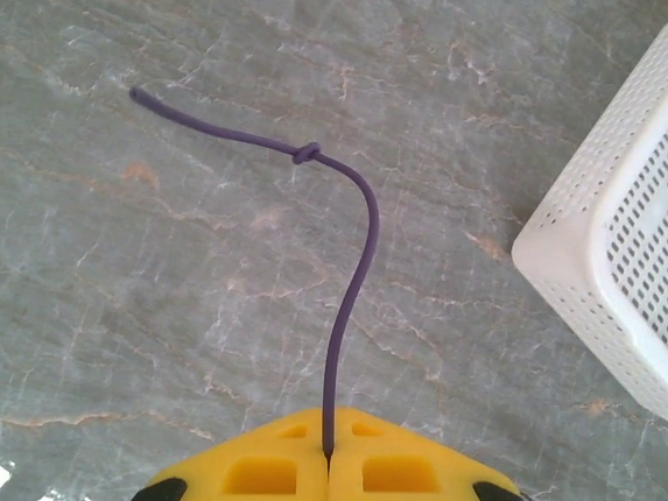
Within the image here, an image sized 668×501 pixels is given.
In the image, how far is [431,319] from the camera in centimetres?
31.4

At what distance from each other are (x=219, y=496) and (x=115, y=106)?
24.0 centimetres

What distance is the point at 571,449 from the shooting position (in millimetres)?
357

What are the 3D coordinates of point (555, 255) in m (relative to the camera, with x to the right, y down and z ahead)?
(0.131, 0.003, 0.273)

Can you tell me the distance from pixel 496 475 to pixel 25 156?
25.6cm

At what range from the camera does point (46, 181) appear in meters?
0.231

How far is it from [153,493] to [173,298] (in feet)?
0.665

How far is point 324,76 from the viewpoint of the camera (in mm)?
292

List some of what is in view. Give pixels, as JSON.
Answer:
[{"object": "purple strand", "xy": [366, 253]}]

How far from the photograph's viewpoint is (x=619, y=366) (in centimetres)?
33.5

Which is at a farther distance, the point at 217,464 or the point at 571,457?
the point at 571,457

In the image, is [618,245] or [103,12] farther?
[618,245]

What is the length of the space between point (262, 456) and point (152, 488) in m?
0.017

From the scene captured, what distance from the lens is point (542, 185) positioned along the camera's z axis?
35.5 cm

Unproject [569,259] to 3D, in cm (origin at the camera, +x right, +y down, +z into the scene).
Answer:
(13.1, 0.5, 25.7)

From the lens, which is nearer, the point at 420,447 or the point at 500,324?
the point at 420,447

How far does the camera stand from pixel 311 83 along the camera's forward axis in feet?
0.945

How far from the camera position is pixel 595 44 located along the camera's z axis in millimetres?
382
